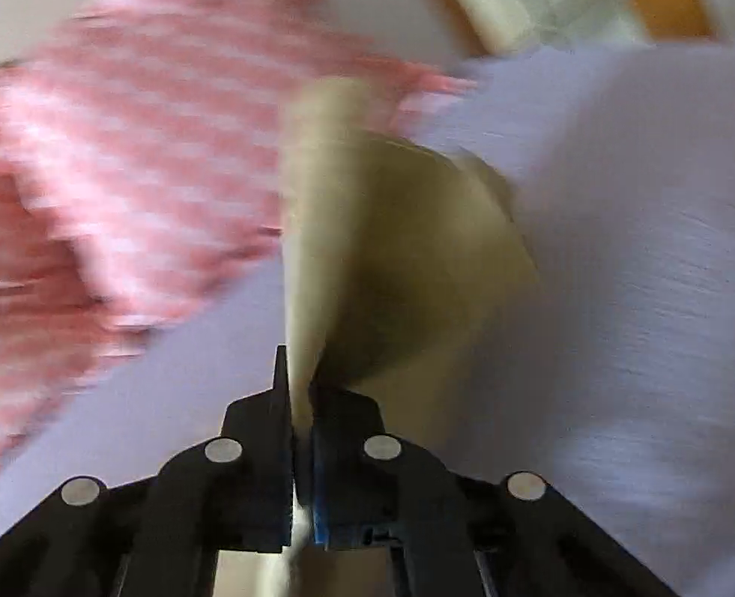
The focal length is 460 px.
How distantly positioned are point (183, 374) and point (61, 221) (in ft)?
1.071

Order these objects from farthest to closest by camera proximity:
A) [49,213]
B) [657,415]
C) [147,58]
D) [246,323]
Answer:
[49,213] → [147,58] → [246,323] → [657,415]

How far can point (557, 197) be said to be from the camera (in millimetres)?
235

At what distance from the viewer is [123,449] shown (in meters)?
0.289

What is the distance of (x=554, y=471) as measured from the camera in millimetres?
132

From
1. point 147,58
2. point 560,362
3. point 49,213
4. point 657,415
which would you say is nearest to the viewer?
point 657,415

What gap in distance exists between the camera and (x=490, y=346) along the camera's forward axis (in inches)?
7.50

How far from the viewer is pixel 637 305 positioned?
157 mm

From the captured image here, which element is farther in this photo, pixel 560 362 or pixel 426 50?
pixel 426 50

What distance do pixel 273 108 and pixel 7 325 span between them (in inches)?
16.77

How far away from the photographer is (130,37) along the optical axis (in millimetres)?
393

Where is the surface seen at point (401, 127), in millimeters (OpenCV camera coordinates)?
(40, -182, 472)

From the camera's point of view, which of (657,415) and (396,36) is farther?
(396,36)

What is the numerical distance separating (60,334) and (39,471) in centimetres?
19.4

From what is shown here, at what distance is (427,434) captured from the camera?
0.567ft

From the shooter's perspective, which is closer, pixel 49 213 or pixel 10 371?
pixel 10 371

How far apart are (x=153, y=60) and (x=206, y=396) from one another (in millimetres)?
347

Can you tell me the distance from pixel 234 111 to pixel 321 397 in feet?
1.250

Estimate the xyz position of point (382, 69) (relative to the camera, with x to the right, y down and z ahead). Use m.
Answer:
(0.023, -0.262, 0.487)

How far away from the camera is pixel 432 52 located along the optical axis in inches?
26.34

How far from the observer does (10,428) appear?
41.3 centimetres

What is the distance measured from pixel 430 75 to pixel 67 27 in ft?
1.455

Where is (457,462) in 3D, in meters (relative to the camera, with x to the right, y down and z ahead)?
(0.033, 0.059, 0.157)
